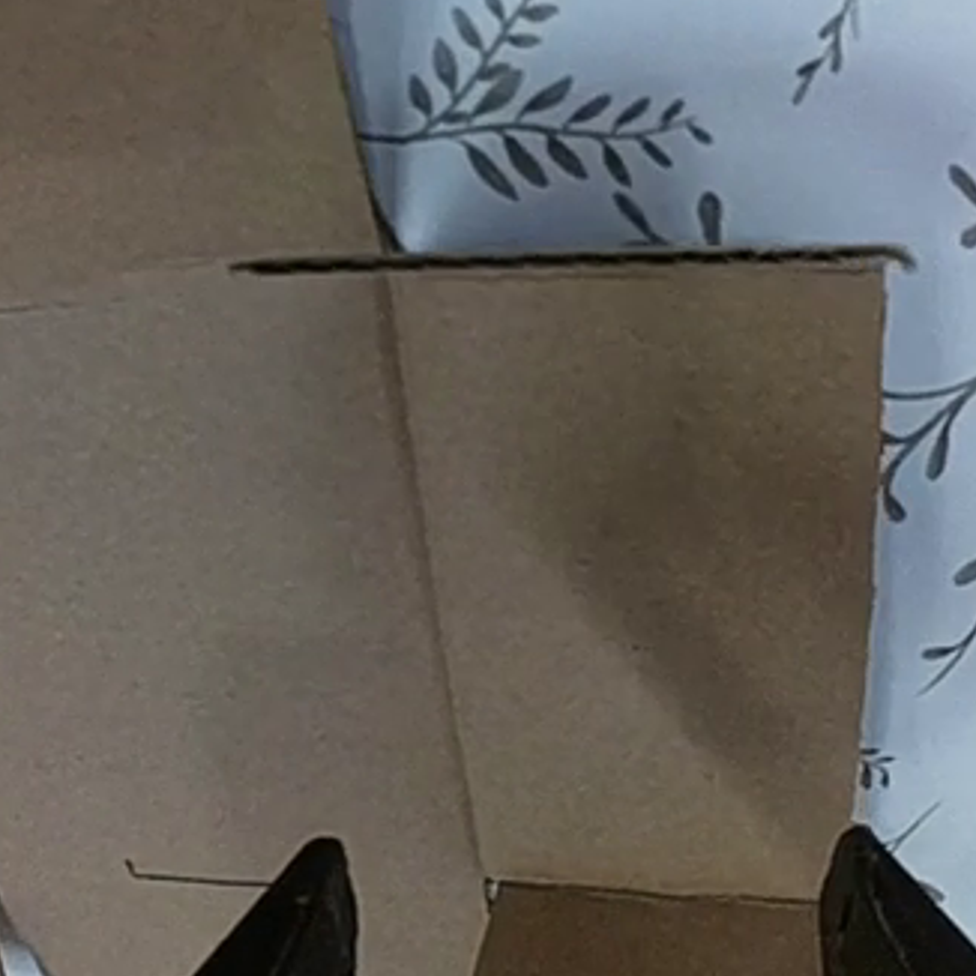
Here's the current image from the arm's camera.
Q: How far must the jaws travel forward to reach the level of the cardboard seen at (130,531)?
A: 5.1 cm along the approach axis.
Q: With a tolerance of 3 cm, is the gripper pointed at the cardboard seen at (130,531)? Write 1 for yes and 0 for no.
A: 0
